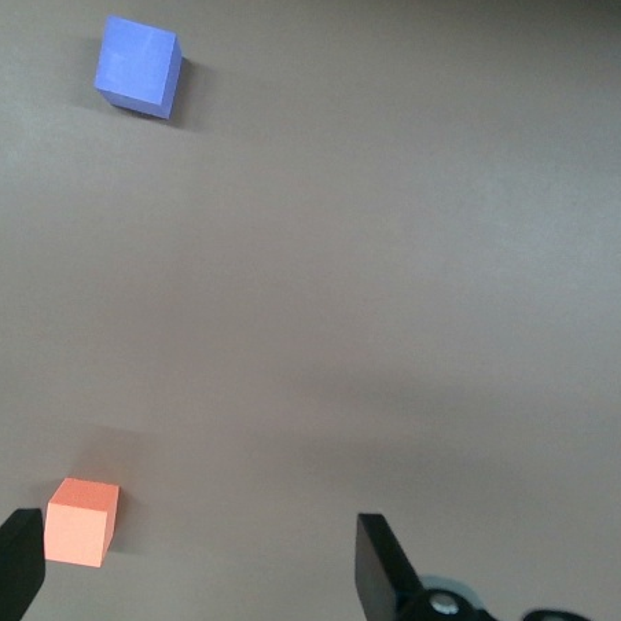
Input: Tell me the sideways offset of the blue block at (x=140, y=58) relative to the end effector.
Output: left: 7.1 cm
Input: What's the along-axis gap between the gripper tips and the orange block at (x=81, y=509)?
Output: 35.3 cm
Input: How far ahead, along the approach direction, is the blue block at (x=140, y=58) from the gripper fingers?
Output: 32.0 cm
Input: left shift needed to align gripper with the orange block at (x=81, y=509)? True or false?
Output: true
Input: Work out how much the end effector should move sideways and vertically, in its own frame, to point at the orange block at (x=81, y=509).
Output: left: 14.5 cm, then down: 16.3 cm
